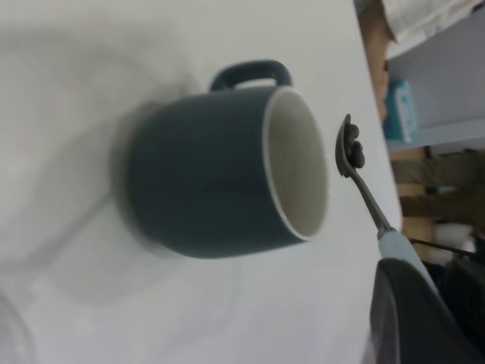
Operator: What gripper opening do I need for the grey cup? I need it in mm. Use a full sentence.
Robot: A gripper closing on the grey cup needs an opening of about 119 millimeters.
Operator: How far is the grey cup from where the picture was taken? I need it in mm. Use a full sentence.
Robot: The image puts the grey cup at a depth of 226 millimeters.
